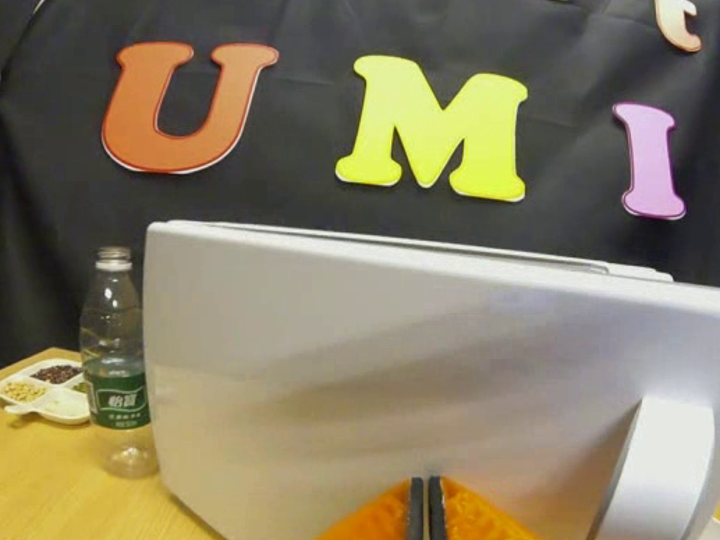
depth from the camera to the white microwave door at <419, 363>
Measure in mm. It's about 145 millimetres away.
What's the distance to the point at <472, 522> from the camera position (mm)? Estimated at 106 millimetres.
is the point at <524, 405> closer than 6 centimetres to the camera No.
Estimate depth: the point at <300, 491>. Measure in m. Roughly 0.18 metres.
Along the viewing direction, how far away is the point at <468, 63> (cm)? The camera is 76 centimetres from the point at <468, 63>.
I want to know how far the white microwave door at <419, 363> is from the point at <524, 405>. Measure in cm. roughly 4 centimetres
